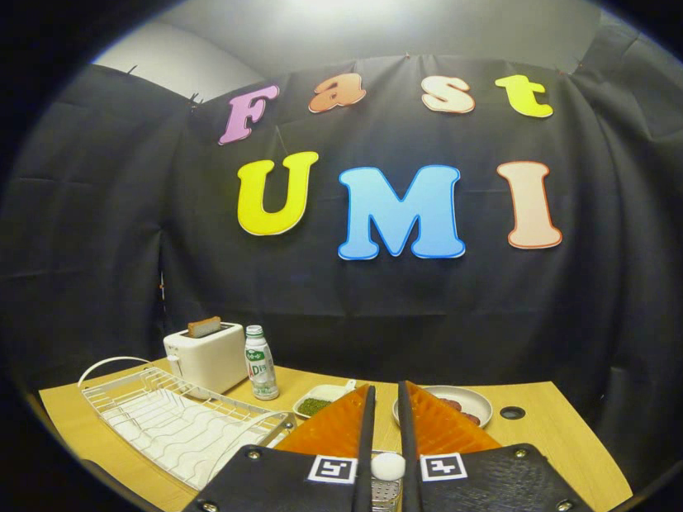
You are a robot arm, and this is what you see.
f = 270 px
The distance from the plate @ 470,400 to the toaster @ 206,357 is 576 millimeters.
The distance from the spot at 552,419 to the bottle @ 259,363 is 615 millimeters.
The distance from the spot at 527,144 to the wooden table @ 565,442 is 902 millimeters.
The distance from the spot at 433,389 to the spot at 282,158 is 912 millimeters.
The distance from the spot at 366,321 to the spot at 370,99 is 855 millimeters.
